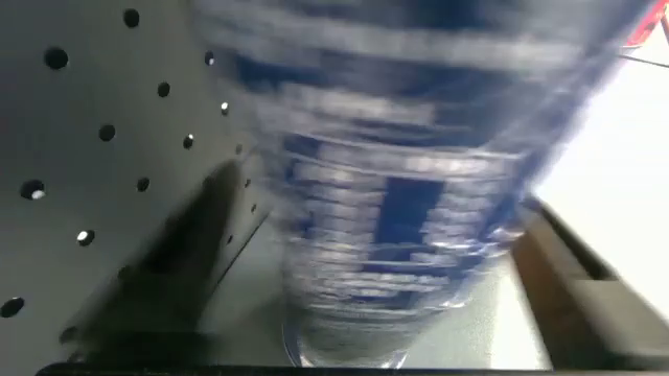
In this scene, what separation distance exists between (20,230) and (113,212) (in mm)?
27

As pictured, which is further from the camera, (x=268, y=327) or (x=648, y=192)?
(x=648, y=192)

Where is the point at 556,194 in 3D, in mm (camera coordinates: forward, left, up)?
(248, -163, -1)

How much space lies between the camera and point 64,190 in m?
0.099

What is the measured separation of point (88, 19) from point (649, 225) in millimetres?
323

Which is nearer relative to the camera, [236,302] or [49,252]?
[49,252]

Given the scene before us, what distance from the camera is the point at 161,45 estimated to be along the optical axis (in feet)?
0.367

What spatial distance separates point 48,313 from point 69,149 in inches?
2.14

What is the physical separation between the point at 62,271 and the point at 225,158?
0.258 ft

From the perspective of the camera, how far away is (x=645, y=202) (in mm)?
247

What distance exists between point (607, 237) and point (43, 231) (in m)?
0.294

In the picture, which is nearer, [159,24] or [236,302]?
[159,24]

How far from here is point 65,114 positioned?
92 mm

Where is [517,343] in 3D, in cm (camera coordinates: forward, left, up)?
(18.0, -9.7, -8.0)

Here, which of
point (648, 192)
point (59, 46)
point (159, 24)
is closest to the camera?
point (59, 46)

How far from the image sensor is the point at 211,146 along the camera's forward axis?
0.502 feet

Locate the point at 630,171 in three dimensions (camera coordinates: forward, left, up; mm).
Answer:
(267, -235, 17)

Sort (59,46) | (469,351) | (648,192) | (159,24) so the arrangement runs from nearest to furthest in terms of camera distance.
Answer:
(59,46), (159,24), (469,351), (648,192)

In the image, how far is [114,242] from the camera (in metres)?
0.122

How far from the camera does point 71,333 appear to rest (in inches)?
4.65

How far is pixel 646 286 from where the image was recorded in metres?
0.201

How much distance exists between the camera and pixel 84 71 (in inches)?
3.66

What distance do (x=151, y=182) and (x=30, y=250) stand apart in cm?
4.2
